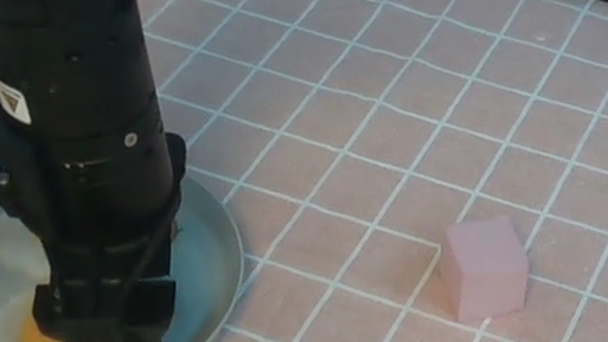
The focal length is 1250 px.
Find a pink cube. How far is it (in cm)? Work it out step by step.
Pixel: (484, 269)
Endpoints: (471, 222), (497, 314)
Span in the image = √((497 - 471)² + (314 - 222)²) = 96 px
Physical span ≈ 5.0 cm
Distance = focal length × physical span / span in the image = 1250 × 5.0 / 96 = 65.1 cm
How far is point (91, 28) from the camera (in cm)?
45.1
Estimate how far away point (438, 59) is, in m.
0.818
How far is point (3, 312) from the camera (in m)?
0.629
